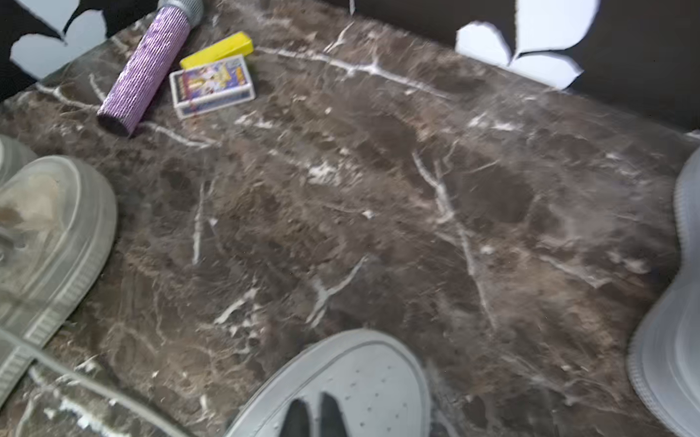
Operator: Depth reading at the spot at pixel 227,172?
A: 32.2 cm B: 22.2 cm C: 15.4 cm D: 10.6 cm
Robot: A: 32.2 cm
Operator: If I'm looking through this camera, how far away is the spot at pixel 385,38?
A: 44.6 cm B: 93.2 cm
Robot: A: 44.6 cm
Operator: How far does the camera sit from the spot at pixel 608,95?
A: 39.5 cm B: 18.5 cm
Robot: A: 39.5 cm
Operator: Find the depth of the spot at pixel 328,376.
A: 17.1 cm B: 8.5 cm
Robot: A: 17.1 cm
